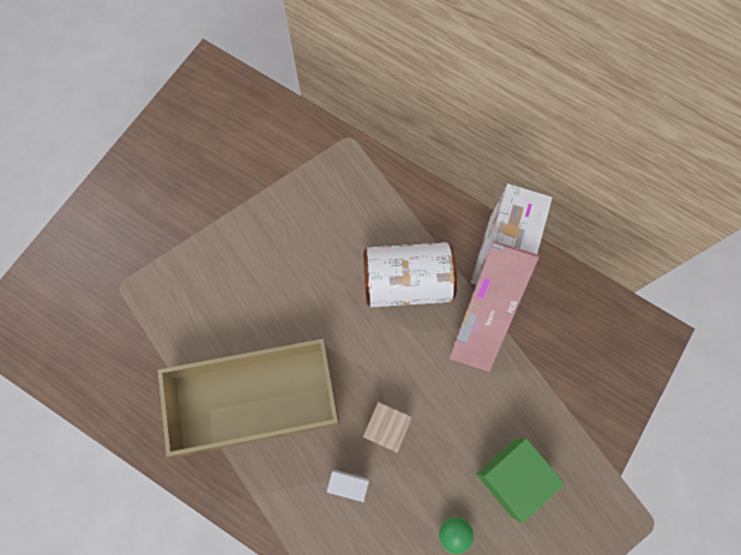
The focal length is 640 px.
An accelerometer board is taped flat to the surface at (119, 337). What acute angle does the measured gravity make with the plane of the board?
90°

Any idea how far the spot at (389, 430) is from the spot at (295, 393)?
5.1 in

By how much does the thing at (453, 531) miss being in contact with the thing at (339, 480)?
3.7 in

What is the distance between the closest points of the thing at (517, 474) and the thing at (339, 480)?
5.0 in

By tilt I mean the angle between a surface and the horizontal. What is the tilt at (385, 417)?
0°

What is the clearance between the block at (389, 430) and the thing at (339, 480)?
1.6 in

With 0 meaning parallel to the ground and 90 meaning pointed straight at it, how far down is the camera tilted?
75°

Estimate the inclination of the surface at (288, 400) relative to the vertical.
90°

